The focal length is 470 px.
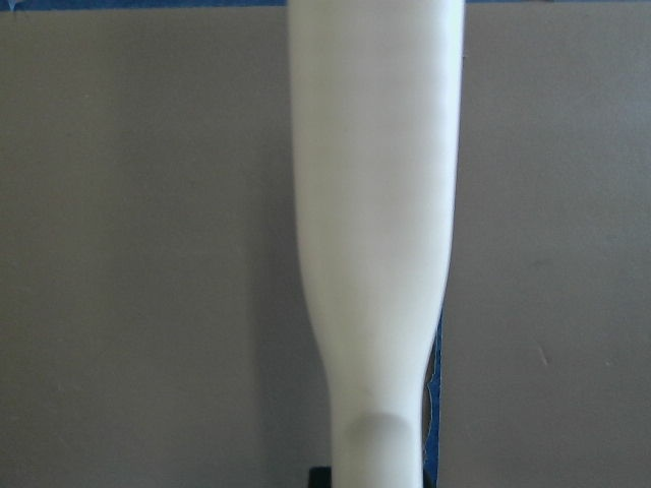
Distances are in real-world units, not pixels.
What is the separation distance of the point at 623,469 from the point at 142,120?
42.0 cm

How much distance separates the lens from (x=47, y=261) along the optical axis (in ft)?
1.053

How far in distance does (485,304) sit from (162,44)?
27.4 cm

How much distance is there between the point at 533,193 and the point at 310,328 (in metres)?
0.176

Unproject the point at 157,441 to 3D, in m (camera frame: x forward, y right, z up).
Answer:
(0.342, -0.123, -0.145)

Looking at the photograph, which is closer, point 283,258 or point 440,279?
point 440,279

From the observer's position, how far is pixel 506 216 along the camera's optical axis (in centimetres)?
31.5

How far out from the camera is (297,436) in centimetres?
34.1

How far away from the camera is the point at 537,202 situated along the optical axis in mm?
313

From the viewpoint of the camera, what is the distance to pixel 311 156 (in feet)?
0.488

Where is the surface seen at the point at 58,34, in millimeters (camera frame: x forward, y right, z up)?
(296, -170, 132)

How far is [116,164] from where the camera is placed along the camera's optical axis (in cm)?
31.0

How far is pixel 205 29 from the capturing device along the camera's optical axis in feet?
0.970

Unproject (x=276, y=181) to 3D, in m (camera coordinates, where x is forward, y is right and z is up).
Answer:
(0.311, -0.034, 0.040)

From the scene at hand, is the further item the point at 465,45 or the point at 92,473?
the point at 92,473

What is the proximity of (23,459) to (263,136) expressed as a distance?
11.62 inches

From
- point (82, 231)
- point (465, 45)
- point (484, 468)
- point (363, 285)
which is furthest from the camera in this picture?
point (484, 468)

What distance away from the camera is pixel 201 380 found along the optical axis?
334 millimetres

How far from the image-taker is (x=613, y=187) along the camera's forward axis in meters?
0.311

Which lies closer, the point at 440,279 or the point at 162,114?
the point at 440,279

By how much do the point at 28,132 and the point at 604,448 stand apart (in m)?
0.457

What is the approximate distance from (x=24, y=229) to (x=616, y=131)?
398mm

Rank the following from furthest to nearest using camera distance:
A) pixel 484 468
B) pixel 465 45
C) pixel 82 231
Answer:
pixel 484 468, pixel 82 231, pixel 465 45
